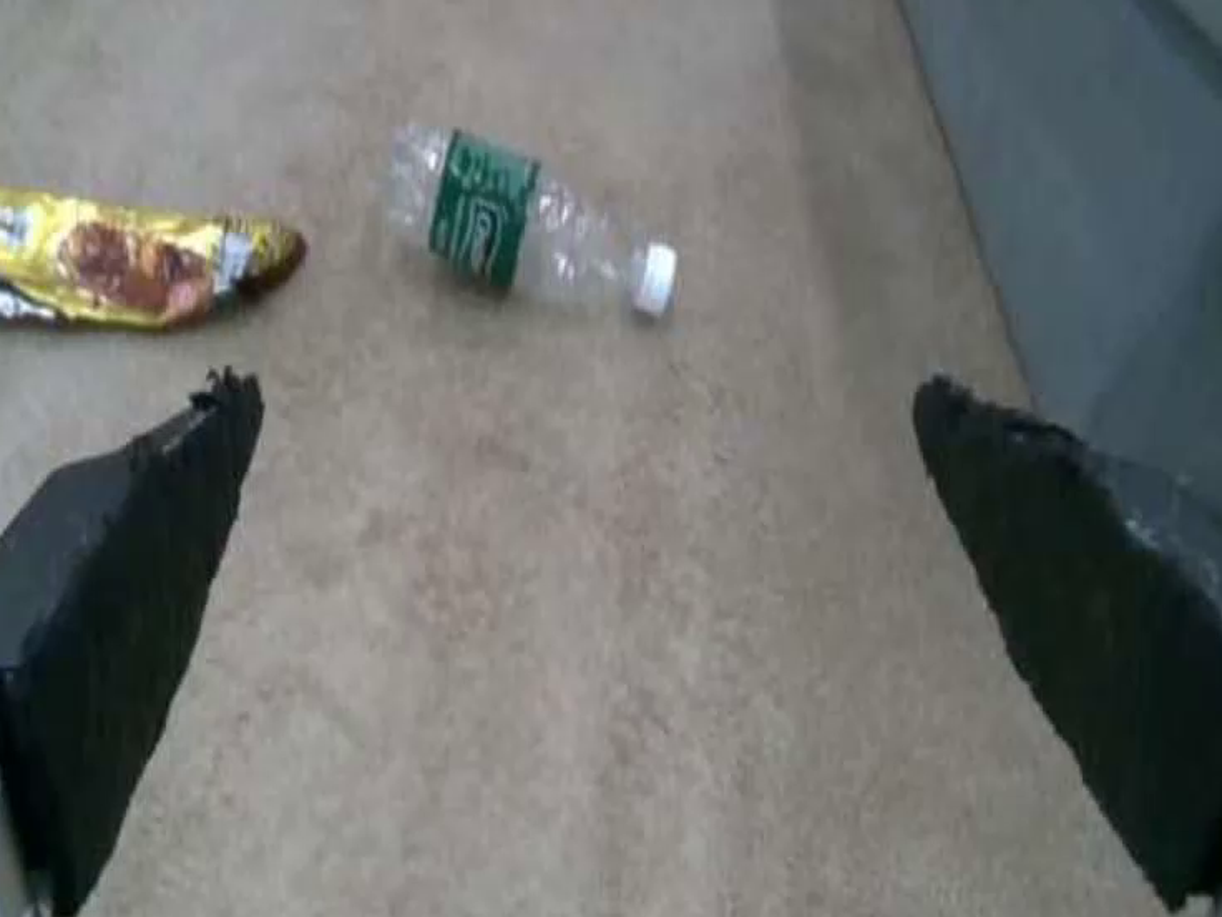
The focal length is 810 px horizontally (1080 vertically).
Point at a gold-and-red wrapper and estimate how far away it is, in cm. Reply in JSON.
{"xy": [120, 259], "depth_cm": 48.1}
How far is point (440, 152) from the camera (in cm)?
47.3
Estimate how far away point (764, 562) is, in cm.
41.2
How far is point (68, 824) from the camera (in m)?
0.072
